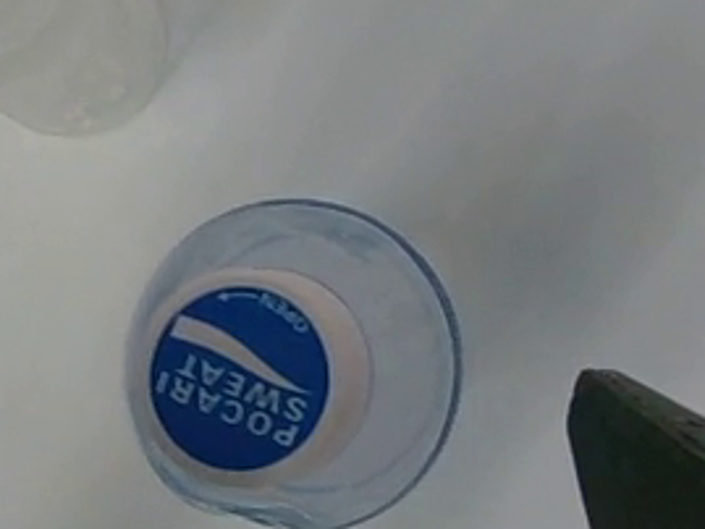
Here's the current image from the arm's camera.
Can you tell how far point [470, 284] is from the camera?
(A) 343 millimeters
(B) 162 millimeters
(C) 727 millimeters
(A)
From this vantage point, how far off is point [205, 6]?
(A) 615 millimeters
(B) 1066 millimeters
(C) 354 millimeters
(C)
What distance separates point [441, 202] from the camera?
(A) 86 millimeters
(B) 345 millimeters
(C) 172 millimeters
(B)
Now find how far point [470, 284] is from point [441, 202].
29 millimeters
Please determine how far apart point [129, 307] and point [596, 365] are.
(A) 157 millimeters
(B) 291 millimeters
(A)
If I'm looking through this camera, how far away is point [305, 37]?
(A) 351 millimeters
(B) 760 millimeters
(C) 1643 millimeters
(A)
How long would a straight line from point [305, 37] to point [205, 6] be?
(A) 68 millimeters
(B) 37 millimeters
(B)
